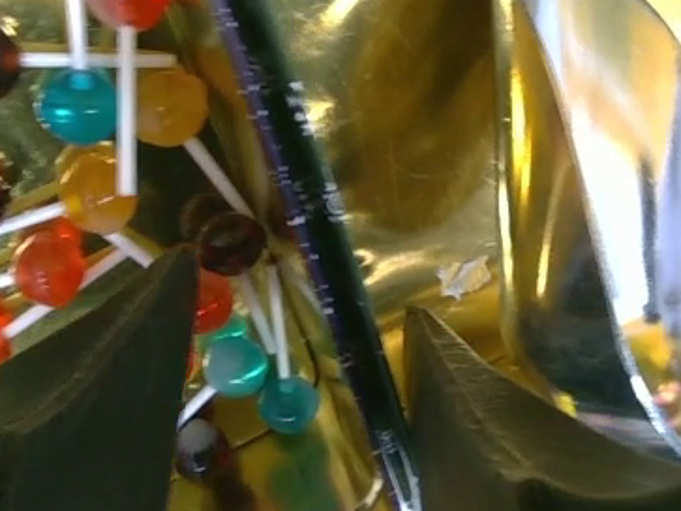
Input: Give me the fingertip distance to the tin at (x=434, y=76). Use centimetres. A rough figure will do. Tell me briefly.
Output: The fingertips are 7 cm from the tin at (x=434, y=76).
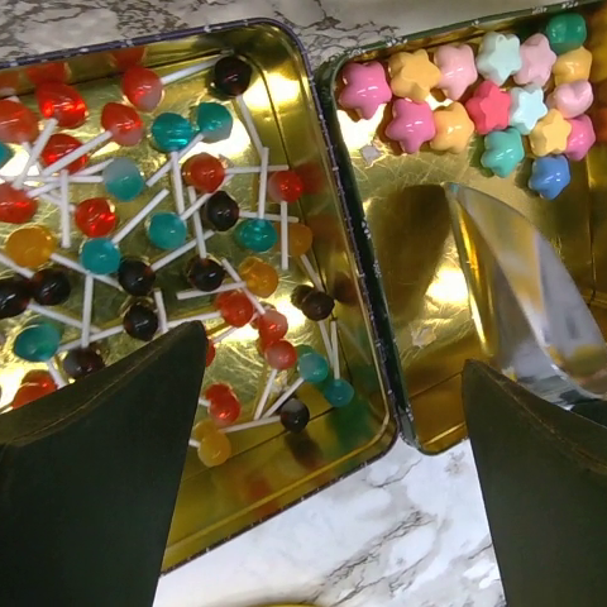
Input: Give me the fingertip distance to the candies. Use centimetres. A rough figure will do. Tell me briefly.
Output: The fingertips are 16 cm from the candies.
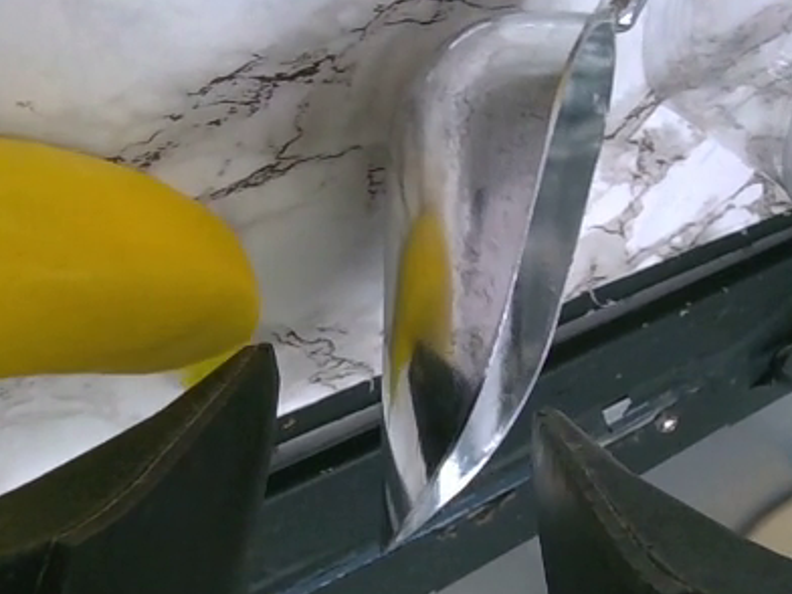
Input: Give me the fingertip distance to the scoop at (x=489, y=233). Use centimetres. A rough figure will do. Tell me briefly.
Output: The fingertips are 4 cm from the scoop at (x=489, y=233).
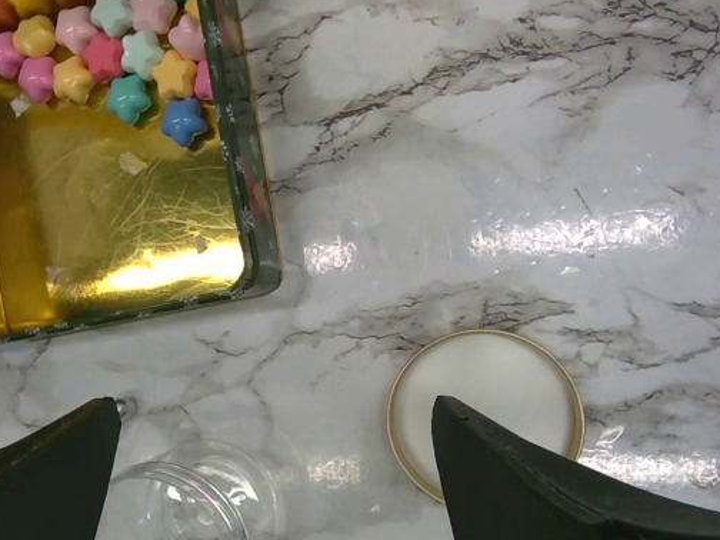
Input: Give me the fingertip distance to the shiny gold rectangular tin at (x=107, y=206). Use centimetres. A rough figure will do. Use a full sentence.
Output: The fingertips are 20 cm from the shiny gold rectangular tin.
